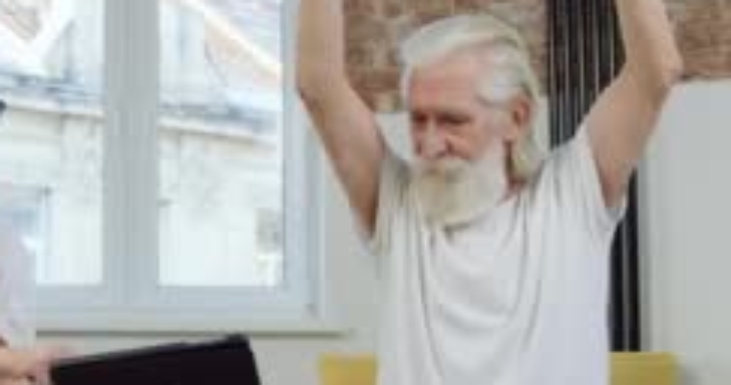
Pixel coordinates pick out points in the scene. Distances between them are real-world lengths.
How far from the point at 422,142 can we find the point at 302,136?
3.17 m

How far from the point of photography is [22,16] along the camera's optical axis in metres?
5.08

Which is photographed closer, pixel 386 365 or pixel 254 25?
pixel 386 365

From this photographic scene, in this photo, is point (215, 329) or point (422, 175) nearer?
point (422, 175)

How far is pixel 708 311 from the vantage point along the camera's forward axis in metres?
4.55

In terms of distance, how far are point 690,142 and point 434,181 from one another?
110 inches

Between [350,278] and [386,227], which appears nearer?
[386,227]

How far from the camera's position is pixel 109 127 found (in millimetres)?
5050

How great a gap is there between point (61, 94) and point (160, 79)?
1.15 feet

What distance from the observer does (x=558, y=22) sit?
4781 mm

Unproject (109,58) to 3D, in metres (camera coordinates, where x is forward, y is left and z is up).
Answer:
(5.06, 0.88, 0.46)

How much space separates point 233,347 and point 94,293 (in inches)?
143

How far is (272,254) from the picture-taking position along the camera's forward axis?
5.15 metres

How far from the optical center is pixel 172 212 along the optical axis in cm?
508

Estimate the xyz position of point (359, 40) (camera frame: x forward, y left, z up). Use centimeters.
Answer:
(506, 2, 51)

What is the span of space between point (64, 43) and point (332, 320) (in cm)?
134

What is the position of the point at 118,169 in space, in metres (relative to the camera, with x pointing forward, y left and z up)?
(5.04, 0.85, 0.08)

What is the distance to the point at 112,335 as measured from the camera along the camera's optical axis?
16.0 ft

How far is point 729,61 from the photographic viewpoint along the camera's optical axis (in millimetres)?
4563

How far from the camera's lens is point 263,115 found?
5203 mm

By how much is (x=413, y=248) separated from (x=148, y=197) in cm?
318
